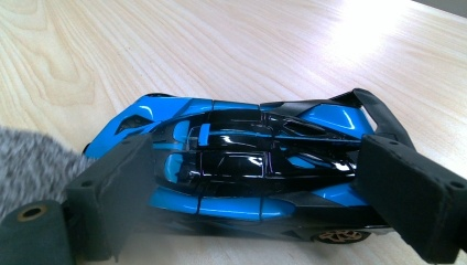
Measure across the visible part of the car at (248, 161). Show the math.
Real span ≈ 6.0 cm
Opposite edges: (247, 103), (250, 232)
Span in pixels = √((250 - 247)² + (232 - 103)²) = 129 px
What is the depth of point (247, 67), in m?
0.187
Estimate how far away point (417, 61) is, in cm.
19.7
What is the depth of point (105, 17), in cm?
23.8
